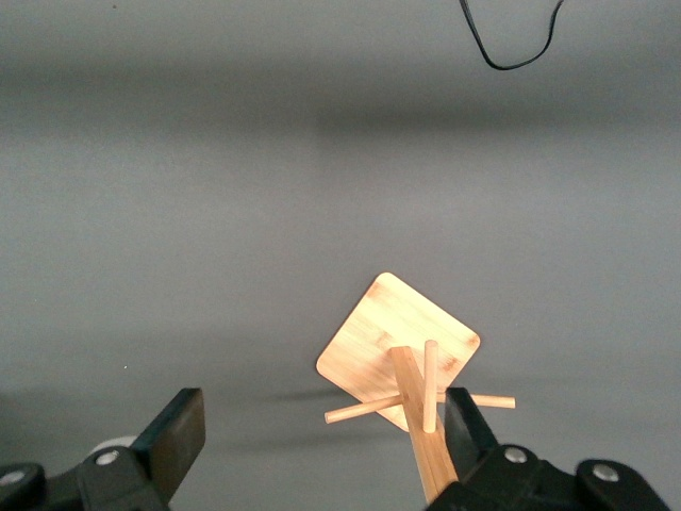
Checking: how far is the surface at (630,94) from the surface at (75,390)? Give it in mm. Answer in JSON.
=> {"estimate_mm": 834}
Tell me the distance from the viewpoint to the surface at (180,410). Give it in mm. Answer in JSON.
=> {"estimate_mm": 132}
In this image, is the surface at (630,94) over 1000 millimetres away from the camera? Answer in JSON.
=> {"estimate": false}
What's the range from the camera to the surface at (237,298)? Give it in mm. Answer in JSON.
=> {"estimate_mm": 547}
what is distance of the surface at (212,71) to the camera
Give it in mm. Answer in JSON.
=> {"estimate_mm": 527}
